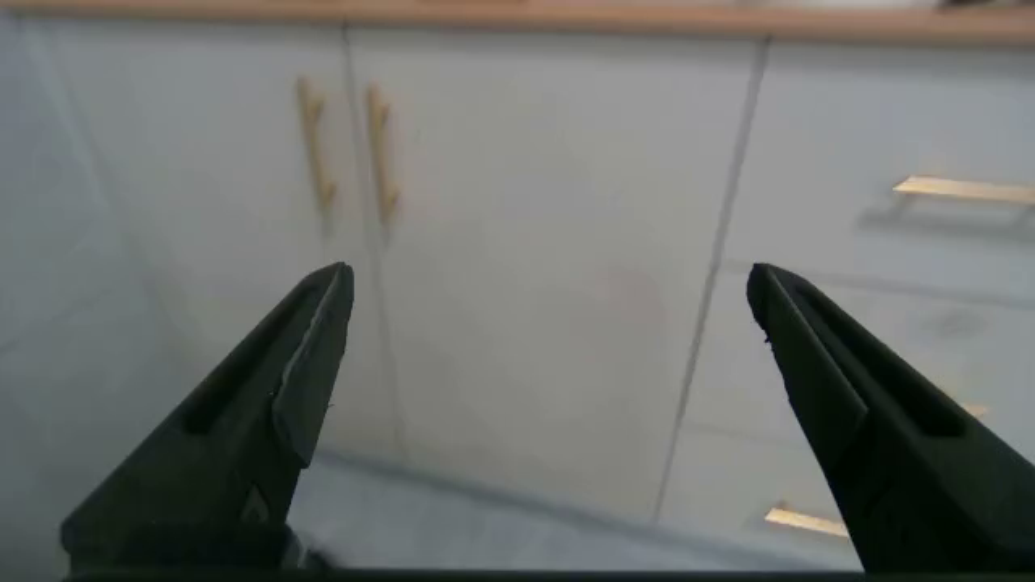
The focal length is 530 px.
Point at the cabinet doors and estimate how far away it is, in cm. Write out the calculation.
Location: (534, 243)
Edges: (385, 269), (703, 281)
Size in pixels = √((703 - 385)² + (281 - 269)²) = 318 px
True size ≈ 40.9 cm
Distance from the camera = focal length · true size / size in pixels = 530 · 40.9 / 318 = 68.2 cm
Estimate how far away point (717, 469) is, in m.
0.775
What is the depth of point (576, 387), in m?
0.745
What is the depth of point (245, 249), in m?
0.759
